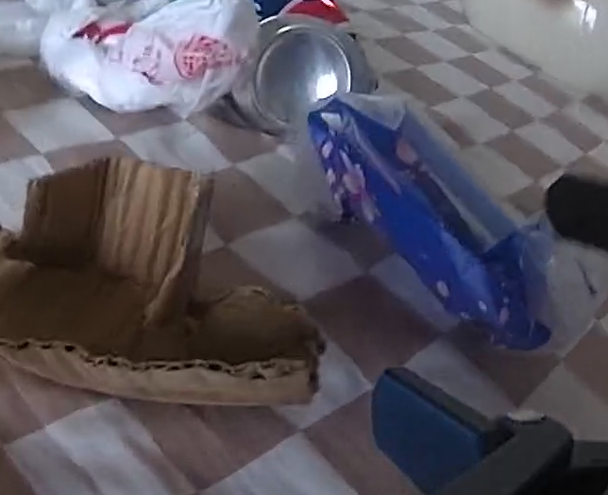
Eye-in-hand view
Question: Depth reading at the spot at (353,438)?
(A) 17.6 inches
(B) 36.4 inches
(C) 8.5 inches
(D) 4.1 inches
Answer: (C)

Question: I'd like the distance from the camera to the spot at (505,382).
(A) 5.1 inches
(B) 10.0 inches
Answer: (B)

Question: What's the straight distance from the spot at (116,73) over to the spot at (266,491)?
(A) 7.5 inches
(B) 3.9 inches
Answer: (A)

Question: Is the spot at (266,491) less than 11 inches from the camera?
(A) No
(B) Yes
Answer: (B)

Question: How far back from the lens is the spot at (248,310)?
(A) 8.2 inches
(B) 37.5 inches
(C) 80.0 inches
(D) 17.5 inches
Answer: (A)

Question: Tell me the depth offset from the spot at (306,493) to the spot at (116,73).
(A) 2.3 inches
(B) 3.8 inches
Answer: (B)

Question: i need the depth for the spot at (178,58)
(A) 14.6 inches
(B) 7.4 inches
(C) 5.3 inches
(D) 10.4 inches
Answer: (D)

